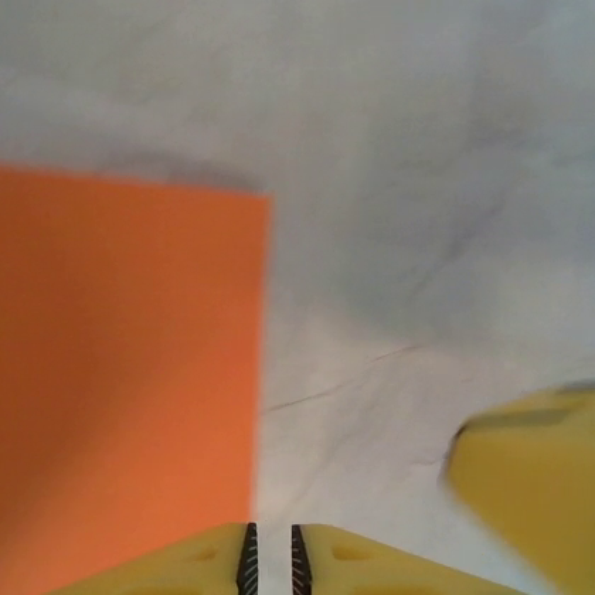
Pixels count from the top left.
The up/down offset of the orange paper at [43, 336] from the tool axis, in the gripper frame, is 2.3 centimeters up.
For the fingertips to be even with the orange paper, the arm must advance 3.5 centimeters.
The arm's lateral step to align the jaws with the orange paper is 4.7 centimeters left.
